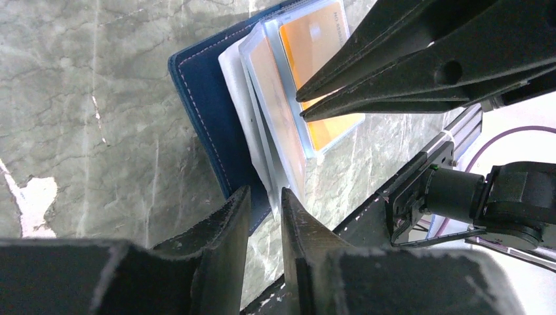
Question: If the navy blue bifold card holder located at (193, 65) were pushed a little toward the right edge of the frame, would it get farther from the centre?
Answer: No

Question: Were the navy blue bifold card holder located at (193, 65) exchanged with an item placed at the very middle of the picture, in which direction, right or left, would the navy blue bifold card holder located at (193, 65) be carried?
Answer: Right

